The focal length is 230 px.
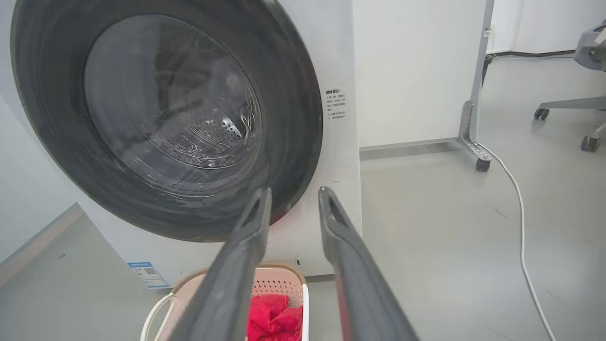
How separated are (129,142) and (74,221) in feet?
3.51

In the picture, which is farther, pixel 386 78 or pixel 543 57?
pixel 543 57

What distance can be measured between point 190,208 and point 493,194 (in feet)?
3.03

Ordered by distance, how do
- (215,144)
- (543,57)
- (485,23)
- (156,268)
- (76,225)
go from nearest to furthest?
(215,144) → (156,268) → (485,23) → (76,225) → (543,57)

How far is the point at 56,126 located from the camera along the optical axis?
1.246 feet

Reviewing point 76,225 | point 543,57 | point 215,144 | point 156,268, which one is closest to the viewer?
point 215,144

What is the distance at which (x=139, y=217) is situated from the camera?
0.46 metres

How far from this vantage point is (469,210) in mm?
726

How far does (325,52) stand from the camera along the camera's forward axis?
332 mm

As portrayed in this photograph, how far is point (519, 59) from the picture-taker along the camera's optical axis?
246.4cm

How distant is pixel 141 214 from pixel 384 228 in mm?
651

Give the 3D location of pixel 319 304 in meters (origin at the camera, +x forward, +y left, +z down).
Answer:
(0.563, -0.041, 0.285)

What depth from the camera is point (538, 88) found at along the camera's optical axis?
61.97 inches

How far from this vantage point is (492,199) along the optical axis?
74.8 centimetres

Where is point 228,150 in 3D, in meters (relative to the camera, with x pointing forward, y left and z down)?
(0.462, 0.149, -0.075)

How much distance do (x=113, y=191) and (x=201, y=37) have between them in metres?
0.34

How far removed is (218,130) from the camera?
0.45 metres

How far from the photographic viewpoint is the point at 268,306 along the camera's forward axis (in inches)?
19.48

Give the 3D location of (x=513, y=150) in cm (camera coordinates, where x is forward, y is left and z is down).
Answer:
(96.2, -90.6, -16.2)

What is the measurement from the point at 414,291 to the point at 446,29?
0.87 m

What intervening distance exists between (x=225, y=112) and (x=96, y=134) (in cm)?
23.9

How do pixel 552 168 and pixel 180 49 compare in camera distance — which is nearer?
pixel 180 49

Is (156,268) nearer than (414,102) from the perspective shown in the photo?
Yes
